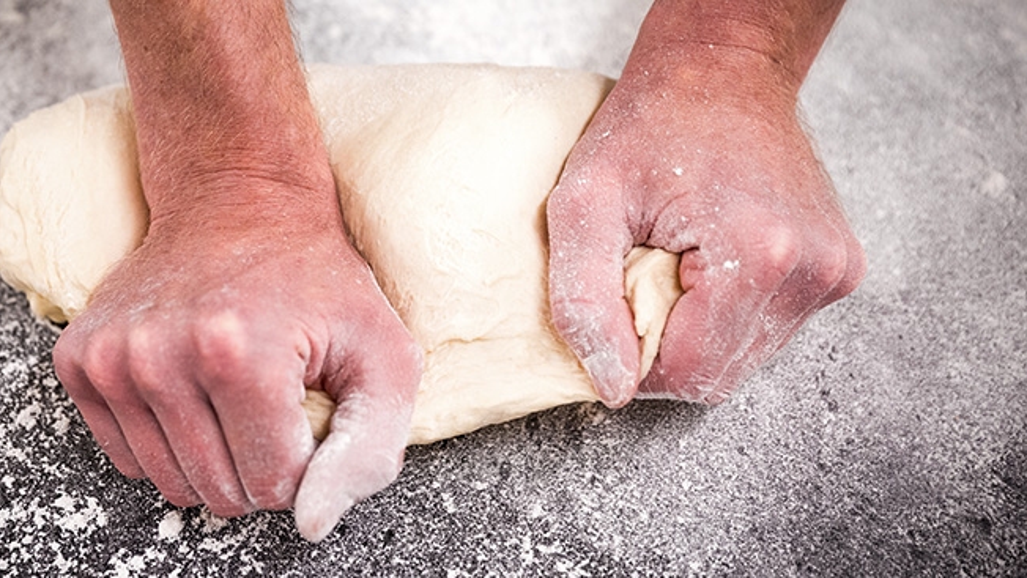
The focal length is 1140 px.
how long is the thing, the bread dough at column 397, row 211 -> Roughly 21.5 centimeters.
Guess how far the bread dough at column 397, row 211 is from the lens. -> Roughly 35.1 centimeters.
